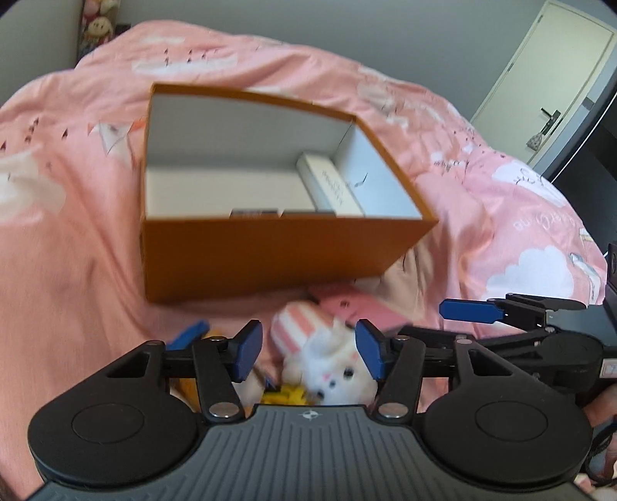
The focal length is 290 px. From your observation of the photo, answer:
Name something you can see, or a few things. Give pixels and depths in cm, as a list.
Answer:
- white plush (331, 370): 20.6 cm

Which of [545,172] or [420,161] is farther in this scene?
[545,172]

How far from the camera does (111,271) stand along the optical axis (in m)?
0.217

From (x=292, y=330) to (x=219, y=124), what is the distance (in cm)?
26.8

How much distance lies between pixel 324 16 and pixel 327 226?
198.3 cm

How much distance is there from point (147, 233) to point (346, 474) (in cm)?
16.7

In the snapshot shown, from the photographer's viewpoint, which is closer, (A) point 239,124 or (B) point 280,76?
(A) point 239,124

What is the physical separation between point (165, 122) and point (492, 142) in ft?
8.460

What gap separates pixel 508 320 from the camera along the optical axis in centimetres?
18.9

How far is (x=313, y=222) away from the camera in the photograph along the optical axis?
215mm

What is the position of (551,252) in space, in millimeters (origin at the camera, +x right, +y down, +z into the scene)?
(348, -8, 306)

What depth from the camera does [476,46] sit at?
1562 mm

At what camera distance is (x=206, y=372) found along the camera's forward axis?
0.256 feet

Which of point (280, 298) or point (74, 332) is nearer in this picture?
point (74, 332)

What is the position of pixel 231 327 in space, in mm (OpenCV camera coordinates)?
(-69, 61, 245)

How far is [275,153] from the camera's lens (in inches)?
15.94

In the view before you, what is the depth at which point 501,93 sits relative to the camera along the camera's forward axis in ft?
5.896

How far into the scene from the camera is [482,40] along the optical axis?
1515 mm
